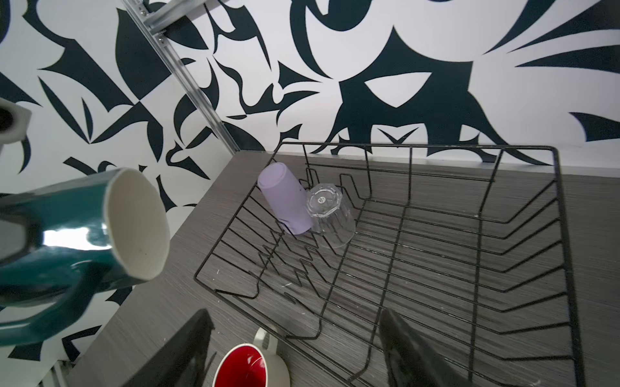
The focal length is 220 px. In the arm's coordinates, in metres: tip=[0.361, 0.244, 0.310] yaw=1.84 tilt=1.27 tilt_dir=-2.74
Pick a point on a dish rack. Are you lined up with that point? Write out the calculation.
Dish rack: at (455, 254)
Where the gripper would land if lowered straight down: (379, 386)
Error right in the picture ≈ 0.158 m
Error up in the picture ≈ 0.147 m
Picture right, in the arm's axes = (cos(yaw), sin(yaw)) = (cos(1.84), sin(1.84)) = (-0.266, 0.964)
Picture up, in the arm's axes = (-sin(yaw), cos(yaw)) = (-0.964, -0.266)
Move = error right × picture right + error up × picture up = 0.158 × (-0.266, 0.964) + 0.147 × (-0.964, -0.266) = (-0.184, 0.113) m
New position = tip + move = (0.361, 0.244) + (-0.184, 0.113) = (0.177, 0.357) m
Length of the move = √((-0.184)² + 0.113²) = 0.216 m
Lined up (within 0.02 m)? 0.216 ≥ 0.02, so no
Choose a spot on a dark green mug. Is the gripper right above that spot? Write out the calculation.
Dark green mug: at (100, 233)
Where the gripper would land if lowered straight down: (379, 386)
Error right in the picture ≈ -0.110 m
Error up in the picture ≈ 0.048 m
Picture right, in the arm's axes = (cos(yaw), sin(yaw)) = (cos(1.84), sin(1.84)) = (-0.266, 0.964)
Picture up, in the arm's axes = (-sin(yaw), cos(yaw)) = (-0.964, -0.266)
Move = error right × picture right + error up × picture up = -0.110 × (-0.266, 0.964) + 0.048 × (-0.964, -0.266) = (-0.017, -0.119) m
New position = tip + move = (0.361, 0.244) + (-0.017, -0.119) = (0.344, 0.125) m
Length of the move = √((-0.017)² + (-0.119)²) = 0.120 m
Lined up (within 0.02 m)? 0.120 ≥ 0.02, so no
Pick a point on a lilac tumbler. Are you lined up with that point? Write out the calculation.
Lilac tumbler: at (285, 194)
Where the gripper would land if lowered straight down: (379, 386)
Error right in the picture ≈ -0.082 m
Error up in the picture ≈ 0.243 m
Picture right, in the arm's axes = (cos(yaw), sin(yaw)) = (cos(1.84), sin(1.84)) = (-0.266, 0.964)
Picture up, in the arm's axes = (-sin(yaw), cos(yaw)) = (-0.964, -0.266)
Move = error right × picture right + error up × picture up = -0.082 × (-0.266, 0.964) + 0.243 × (-0.964, -0.266) = (-0.212, -0.144) m
New position = tip + move = (0.361, 0.244) + (-0.212, -0.144) = (0.149, 0.100) m
Length of the move = √((-0.212)² + (-0.144)²) = 0.256 m
Lined up (within 0.02 m)? 0.256 ≥ 0.02, so no
